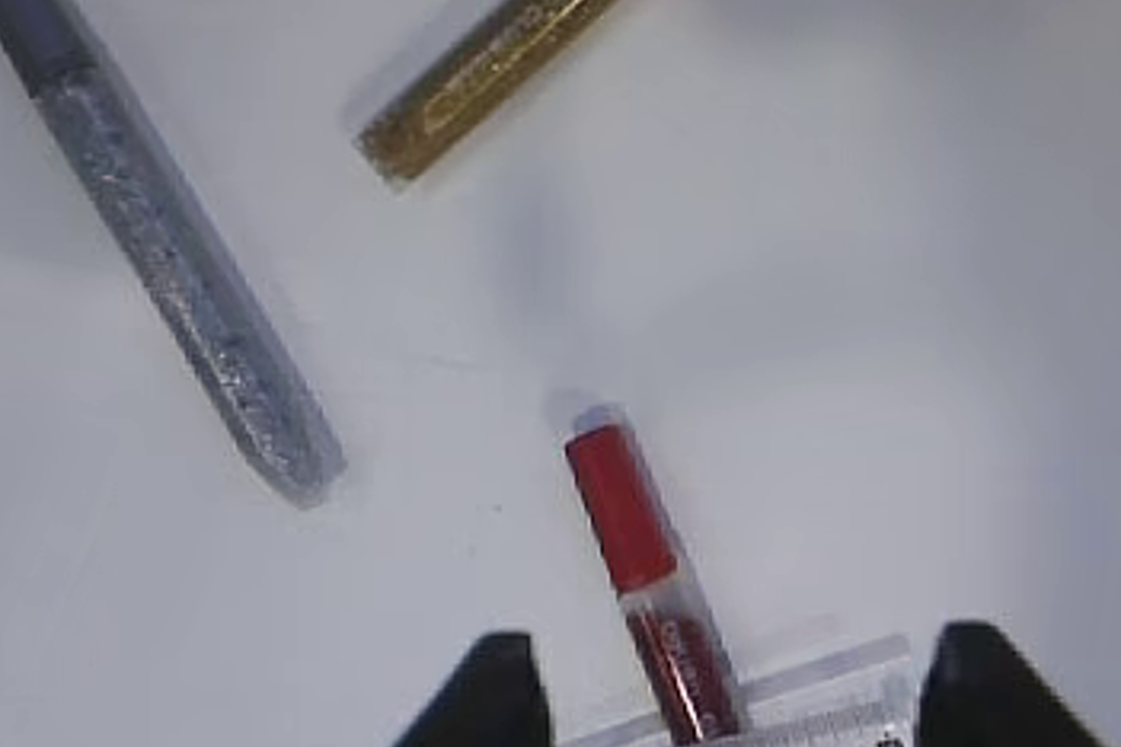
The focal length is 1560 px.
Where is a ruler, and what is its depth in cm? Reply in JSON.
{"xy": [835, 716], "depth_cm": 32.5}
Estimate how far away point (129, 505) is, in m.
0.333
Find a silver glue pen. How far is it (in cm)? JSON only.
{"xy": [161, 228], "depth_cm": 31.7}
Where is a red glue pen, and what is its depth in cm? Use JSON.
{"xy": [662, 611], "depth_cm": 32.1}
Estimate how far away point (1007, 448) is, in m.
0.324
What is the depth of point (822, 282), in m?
0.322
